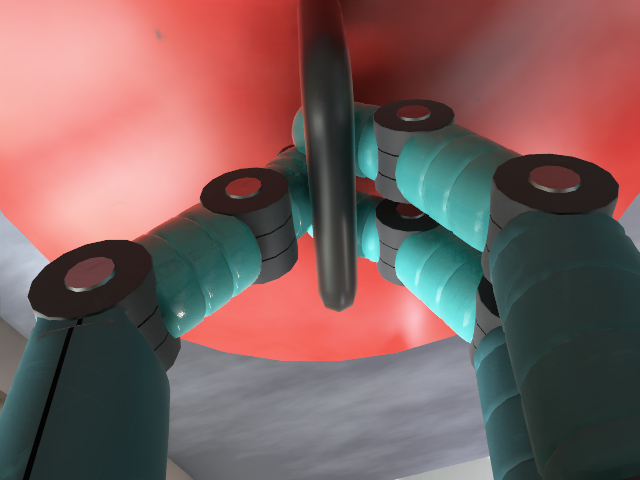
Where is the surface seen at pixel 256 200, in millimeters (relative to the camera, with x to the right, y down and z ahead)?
(-12, -8, 100)

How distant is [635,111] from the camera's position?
144 mm

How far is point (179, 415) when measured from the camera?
50.4 centimetres

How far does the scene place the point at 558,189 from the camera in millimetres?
73

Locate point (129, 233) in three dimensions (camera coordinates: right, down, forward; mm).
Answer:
(-59, -2, 157)

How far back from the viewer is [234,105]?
0.424 ft

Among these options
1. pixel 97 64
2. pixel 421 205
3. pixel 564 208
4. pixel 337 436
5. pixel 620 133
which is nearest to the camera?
pixel 564 208

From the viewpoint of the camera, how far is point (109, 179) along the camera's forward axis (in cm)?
14.4

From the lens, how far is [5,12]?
4.79 inches

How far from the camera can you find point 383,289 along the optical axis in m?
0.173

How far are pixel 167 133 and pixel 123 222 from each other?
0.119 ft

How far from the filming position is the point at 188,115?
0.131 meters

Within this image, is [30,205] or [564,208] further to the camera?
[30,205]

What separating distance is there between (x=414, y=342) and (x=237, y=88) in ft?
0.420

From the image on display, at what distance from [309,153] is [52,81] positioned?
0.246ft

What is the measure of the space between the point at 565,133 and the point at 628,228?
28.6 centimetres

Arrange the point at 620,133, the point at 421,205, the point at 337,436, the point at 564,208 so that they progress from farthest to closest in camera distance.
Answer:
the point at 337,436 > the point at 620,133 > the point at 421,205 > the point at 564,208

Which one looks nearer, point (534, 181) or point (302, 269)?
point (534, 181)

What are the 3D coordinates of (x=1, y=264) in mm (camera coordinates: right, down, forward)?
(-242, 19, 386)

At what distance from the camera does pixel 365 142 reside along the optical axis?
0.338 ft

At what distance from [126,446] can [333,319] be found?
0.419 ft

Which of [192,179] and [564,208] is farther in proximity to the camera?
[192,179]

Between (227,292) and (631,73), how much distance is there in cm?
12.2
